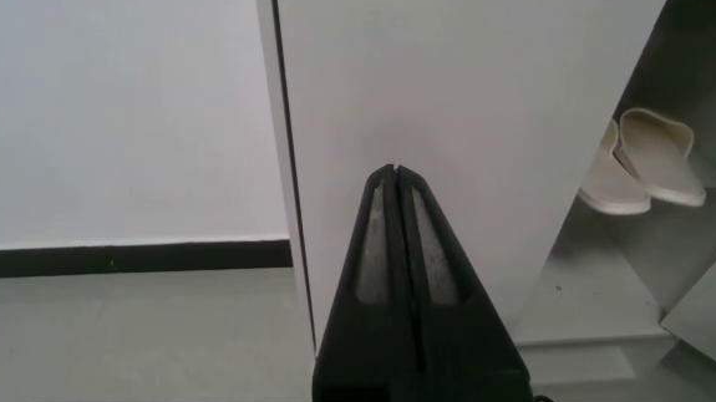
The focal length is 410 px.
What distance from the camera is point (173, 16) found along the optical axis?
471 millimetres

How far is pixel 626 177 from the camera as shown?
1.344ft

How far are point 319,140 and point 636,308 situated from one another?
1.664 ft

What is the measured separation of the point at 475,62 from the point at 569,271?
0.440m

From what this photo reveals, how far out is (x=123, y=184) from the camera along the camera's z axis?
0.617 m

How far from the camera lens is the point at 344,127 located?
27.6cm

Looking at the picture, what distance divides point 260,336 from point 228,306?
3.17 inches

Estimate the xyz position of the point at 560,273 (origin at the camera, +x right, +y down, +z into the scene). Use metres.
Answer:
(0.288, 0.102, 0.578)

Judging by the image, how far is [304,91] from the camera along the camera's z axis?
10.12 inches

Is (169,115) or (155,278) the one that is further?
(155,278)

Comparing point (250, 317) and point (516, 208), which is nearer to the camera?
point (516, 208)

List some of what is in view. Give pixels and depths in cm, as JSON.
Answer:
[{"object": "shut cabinet door", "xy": [463, 80], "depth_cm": 26.1}]

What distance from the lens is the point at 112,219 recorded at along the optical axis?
0.658m

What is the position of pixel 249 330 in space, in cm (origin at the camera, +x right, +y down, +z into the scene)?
(-17.1, 20.4, 65.0)

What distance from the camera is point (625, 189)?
39.4 cm

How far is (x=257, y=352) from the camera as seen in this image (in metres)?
0.624

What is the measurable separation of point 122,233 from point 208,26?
1.266 feet

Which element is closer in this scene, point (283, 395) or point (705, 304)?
point (705, 304)
